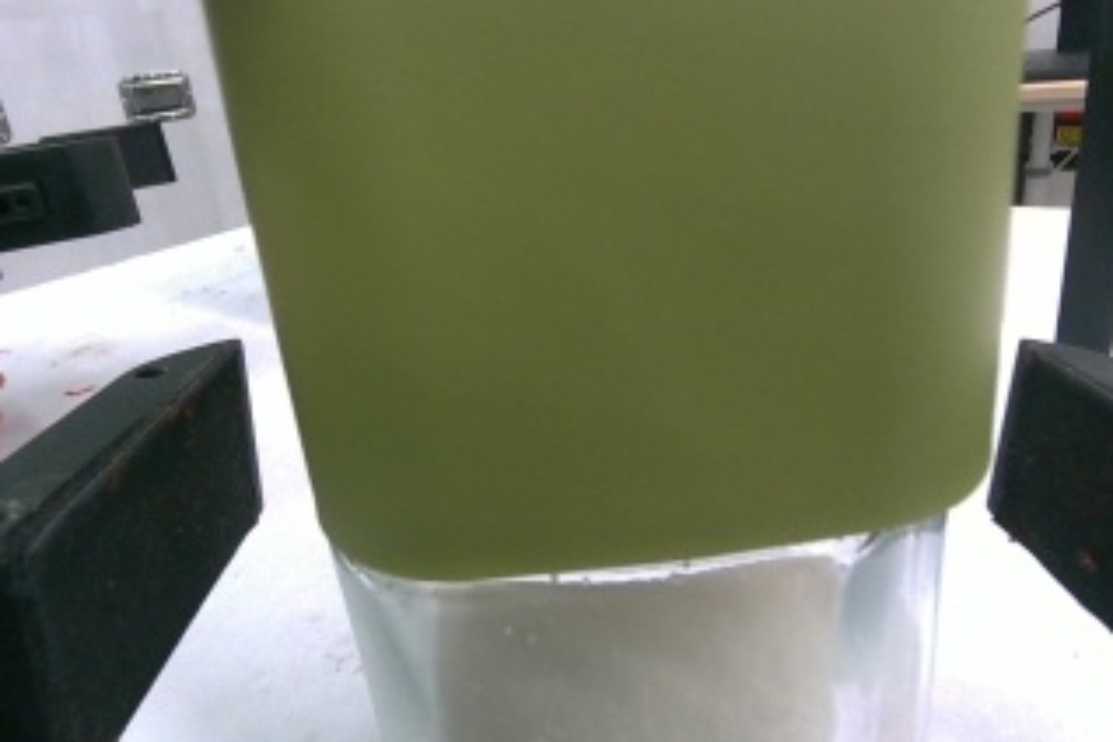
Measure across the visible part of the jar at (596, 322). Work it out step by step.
True size ≈ 5.3 cm
Edge pixels: (274, 322), (999, 322)
Size in the image = 999 - 274 = 725 px
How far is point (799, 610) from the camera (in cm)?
6.2
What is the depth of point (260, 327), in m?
0.36
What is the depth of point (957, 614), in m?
0.14
